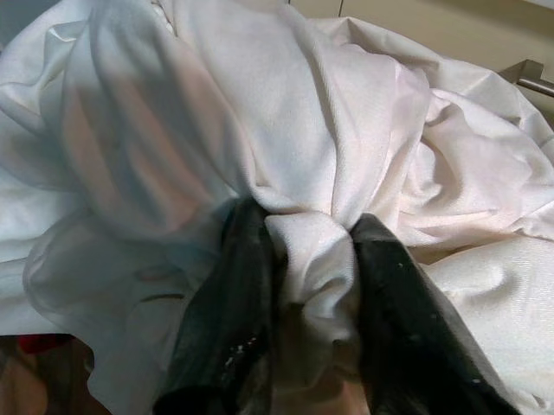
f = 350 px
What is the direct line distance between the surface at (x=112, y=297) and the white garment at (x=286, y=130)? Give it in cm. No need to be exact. 8 centimeters.
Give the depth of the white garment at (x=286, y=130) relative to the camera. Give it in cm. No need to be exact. 9 centimeters.
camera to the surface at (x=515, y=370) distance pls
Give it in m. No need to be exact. 0.09 meters.
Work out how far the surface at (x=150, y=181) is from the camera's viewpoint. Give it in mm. 94 millimeters.
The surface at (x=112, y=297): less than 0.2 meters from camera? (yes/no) Yes.
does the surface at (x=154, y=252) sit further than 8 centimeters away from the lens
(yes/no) Yes.
